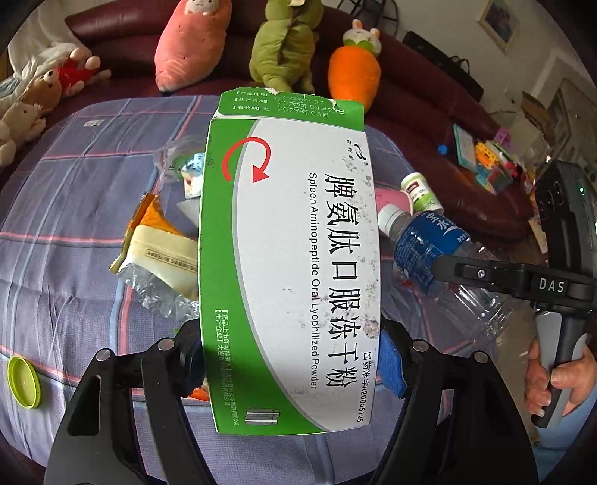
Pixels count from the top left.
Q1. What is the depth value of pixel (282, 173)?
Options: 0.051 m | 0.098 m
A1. 0.098 m

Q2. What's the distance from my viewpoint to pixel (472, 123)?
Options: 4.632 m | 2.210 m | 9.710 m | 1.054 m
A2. 1.054 m

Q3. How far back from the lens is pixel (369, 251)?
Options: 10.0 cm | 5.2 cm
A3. 10.0 cm

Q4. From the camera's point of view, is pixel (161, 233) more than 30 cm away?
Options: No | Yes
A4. No

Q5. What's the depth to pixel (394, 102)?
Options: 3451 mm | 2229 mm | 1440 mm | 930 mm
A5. 930 mm

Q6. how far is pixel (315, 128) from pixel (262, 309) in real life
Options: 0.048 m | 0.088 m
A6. 0.088 m

